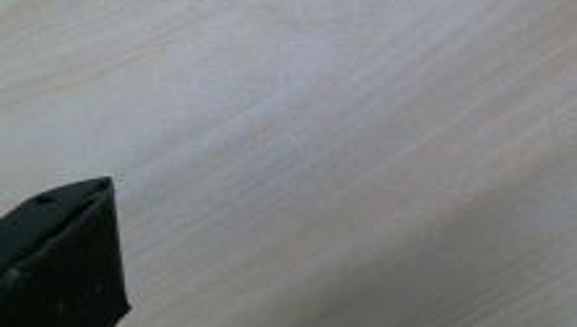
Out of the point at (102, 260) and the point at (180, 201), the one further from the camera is the point at (180, 201).
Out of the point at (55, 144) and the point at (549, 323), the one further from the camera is the point at (55, 144).
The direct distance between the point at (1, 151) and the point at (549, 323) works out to fifteen centimetres.
